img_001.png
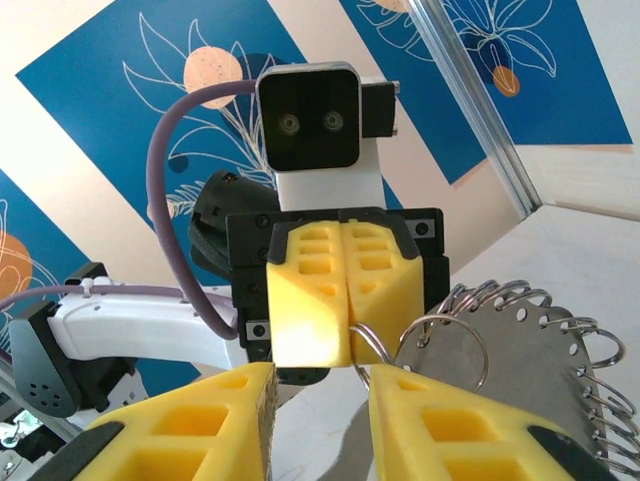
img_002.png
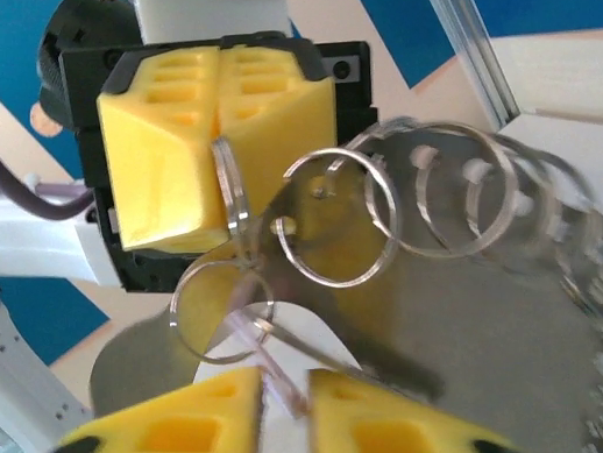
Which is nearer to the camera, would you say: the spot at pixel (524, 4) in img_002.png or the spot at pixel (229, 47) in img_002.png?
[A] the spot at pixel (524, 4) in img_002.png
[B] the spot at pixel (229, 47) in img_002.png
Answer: [B]
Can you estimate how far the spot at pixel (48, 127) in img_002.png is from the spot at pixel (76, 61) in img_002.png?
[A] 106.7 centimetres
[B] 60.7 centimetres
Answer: [B]
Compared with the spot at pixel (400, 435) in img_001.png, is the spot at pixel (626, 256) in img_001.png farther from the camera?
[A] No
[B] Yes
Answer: [B]
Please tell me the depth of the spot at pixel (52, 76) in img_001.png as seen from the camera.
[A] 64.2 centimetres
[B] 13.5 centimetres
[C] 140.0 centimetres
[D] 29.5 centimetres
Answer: [A]
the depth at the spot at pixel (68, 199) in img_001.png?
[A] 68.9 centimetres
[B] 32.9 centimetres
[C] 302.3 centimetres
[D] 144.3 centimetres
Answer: [A]
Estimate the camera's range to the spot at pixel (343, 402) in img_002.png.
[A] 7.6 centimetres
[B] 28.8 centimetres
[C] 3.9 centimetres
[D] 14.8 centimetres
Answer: [A]
